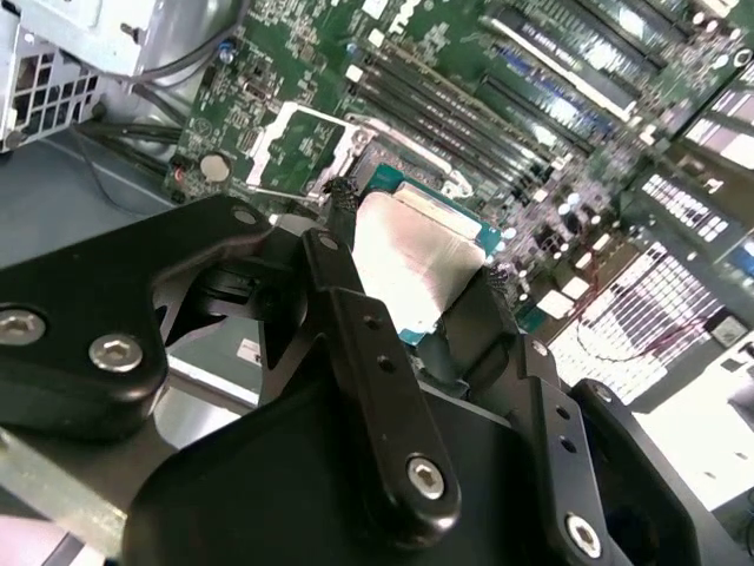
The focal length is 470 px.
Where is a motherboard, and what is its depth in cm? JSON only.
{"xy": [522, 111], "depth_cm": 30.3}
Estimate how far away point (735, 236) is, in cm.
23.3
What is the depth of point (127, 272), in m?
0.075
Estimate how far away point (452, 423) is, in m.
0.083
